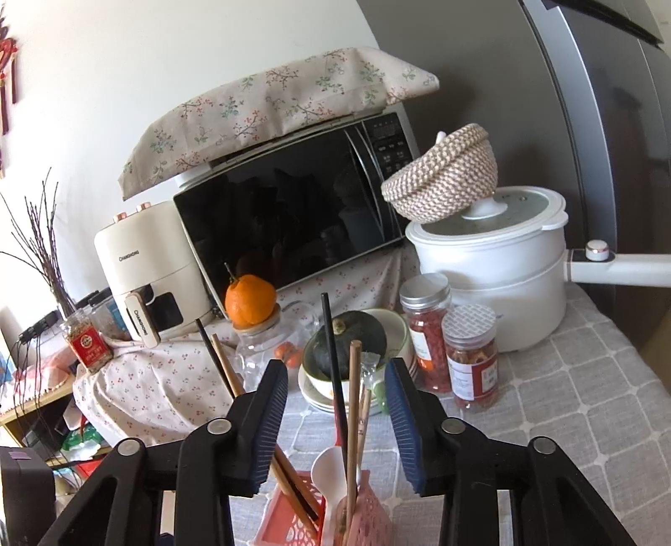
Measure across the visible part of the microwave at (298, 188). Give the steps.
Real size ≈ 26.3 cm
Opposite edges: (279, 138), (329, 268)
Size in the image = √((329 − 279)² + (268 − 138)²) = 139 px
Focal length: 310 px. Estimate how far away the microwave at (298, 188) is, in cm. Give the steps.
Depth = focal length × real size ÷ size in the image = 310 × 26.3 ÷ 139 = 58.7 cm
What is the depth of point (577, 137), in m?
0.340
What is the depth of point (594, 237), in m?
0.393
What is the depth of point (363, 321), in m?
0.395
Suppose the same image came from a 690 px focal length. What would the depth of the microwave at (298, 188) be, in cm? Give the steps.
Depth = focal length × real size ÷ size in the image = 690 × 26.3 ÷ 139 = 130.6 cm
